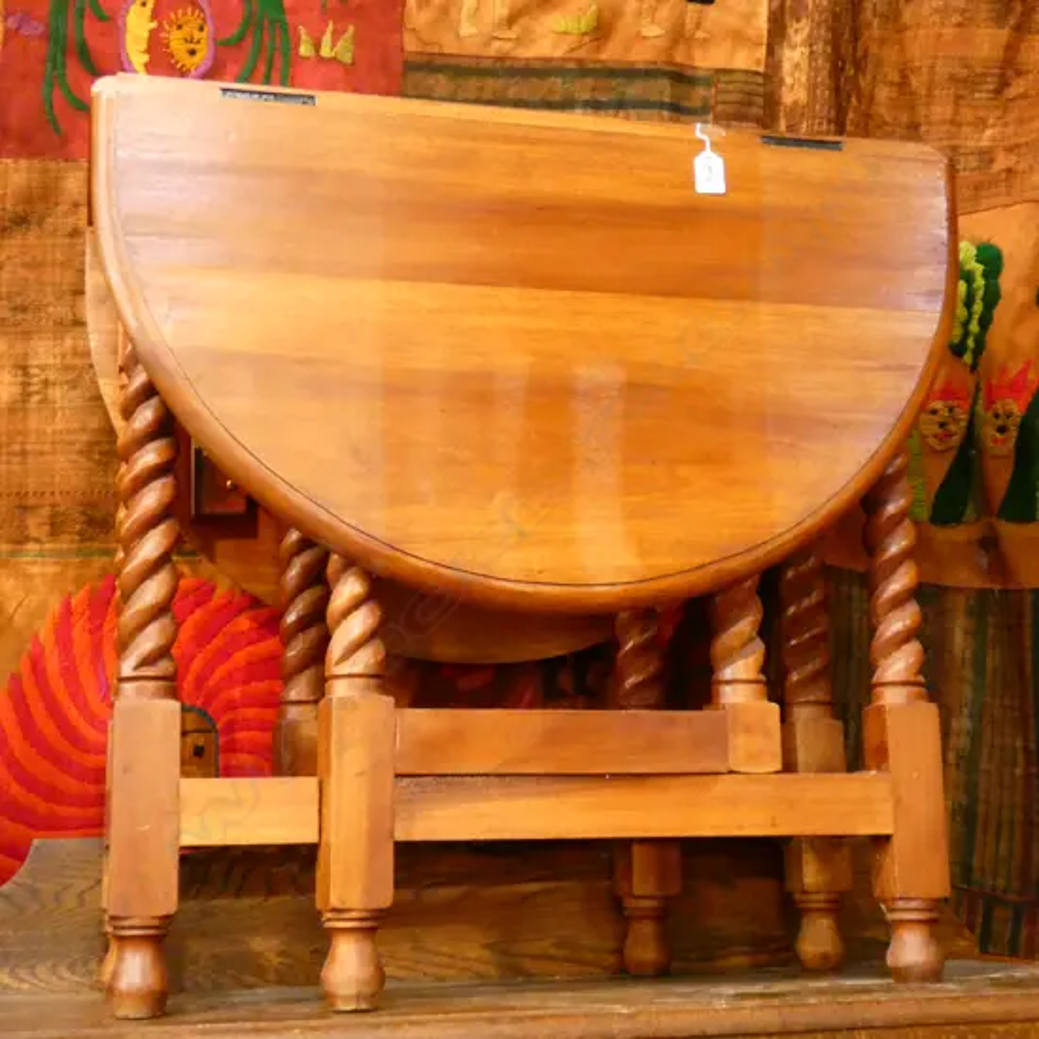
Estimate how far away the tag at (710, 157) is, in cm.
170.8
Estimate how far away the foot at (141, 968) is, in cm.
154.2
